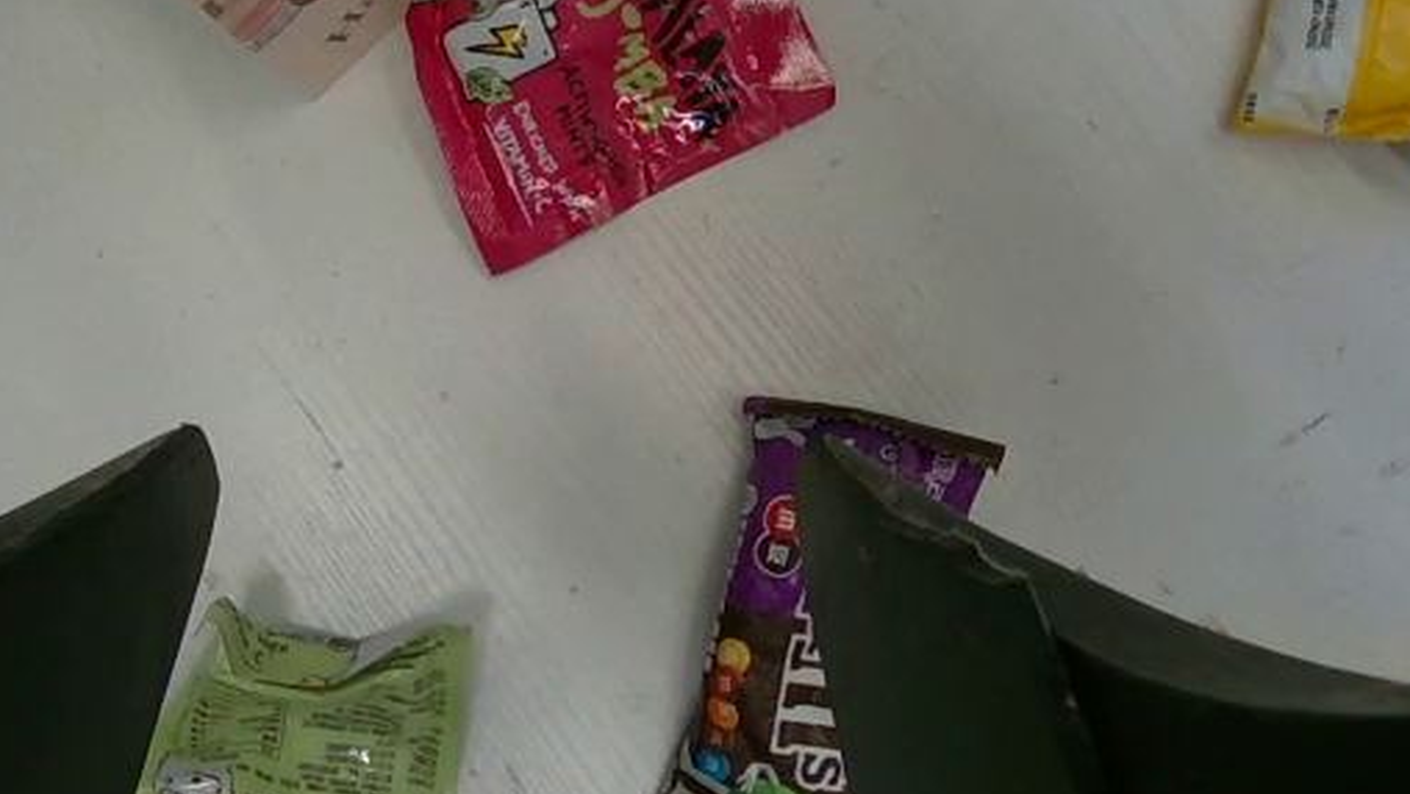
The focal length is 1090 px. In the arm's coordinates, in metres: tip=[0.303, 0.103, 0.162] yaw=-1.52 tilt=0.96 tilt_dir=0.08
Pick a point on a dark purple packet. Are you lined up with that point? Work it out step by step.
Dark purple packet: at (797, 687)
Going straight down, the gripper lands at: (550, 443)
Gap right in the image ≈ 0.062 m
Gap up in the image ≈ -0.060 m
Image right, in the arm's axes = (cos(yaw), sin(yaw)) = (cos(-1.52), sin(-1.52)) = (0.051, -0.999)
Image up, in the arm's axes = (-sin(yaw), cos(yaw)) = (0.999, 0.051)
Move = gap right × image right + gap up × image up = 0.062 × (0.051, -0.999) + (-0.060) × (0.999, 0.051) = (-0.057, -0.065) m
Goal = tip + move = (0.303, 0.103) + (-0.057, -0.065) = (0.246, 0.038) m
Distance to move = √((-0.057)² + (-0.065)²) = 0.086 m
Lined up (within 0.02 m)? 0.086 ≥ 0.02, so no
